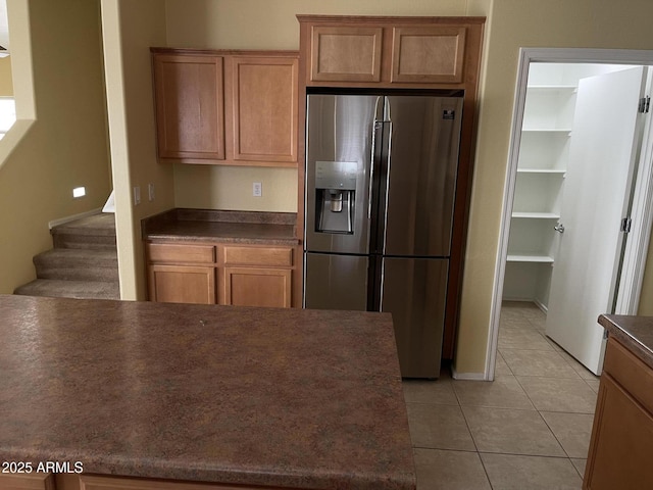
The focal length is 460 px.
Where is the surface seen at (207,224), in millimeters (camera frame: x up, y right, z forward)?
(165, -939, 3623)

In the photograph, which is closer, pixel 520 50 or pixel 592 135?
pixel 520 50

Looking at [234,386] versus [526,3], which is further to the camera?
[526,3]

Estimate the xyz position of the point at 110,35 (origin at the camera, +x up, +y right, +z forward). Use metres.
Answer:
(1.25, -1.29, 2.74)

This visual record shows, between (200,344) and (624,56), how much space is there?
9.12 feet

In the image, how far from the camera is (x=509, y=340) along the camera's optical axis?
3.78 m

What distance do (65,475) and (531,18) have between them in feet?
9.73

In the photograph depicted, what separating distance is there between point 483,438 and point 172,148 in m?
2.76

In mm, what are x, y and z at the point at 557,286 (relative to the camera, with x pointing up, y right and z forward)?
(-325, 1817, 3605)

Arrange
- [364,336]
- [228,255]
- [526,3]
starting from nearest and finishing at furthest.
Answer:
[364,336] < [526,3] < [228,255]

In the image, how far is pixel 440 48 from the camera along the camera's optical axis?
2775mm

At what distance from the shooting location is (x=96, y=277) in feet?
12.1

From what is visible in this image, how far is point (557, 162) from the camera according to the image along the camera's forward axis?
429 cm

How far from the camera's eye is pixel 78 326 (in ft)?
4.94

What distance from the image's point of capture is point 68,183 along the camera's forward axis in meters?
4.30

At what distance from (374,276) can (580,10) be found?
1909mm

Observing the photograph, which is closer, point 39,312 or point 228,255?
point 39,312

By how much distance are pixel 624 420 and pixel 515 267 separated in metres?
3.13

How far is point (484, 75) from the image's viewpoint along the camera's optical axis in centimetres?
272

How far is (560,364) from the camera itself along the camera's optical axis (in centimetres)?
335

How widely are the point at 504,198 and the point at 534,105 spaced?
1931mm

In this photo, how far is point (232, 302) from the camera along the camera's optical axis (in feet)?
10.5

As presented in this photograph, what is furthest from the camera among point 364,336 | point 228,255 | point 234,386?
point 228,255
